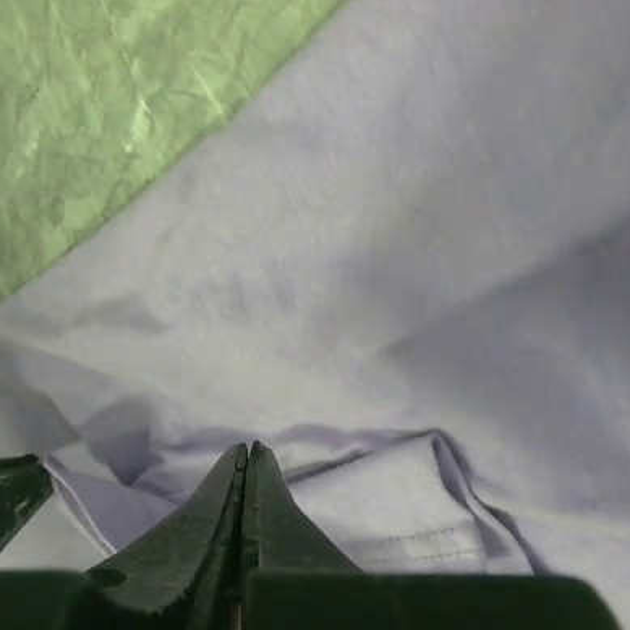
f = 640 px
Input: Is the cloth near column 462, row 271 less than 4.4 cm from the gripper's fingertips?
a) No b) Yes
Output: a) No
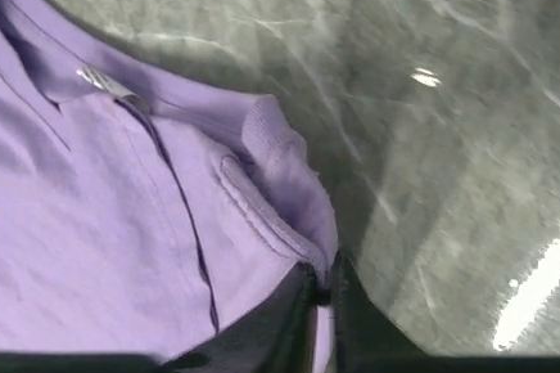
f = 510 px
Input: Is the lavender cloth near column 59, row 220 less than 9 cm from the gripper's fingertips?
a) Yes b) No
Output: b) No
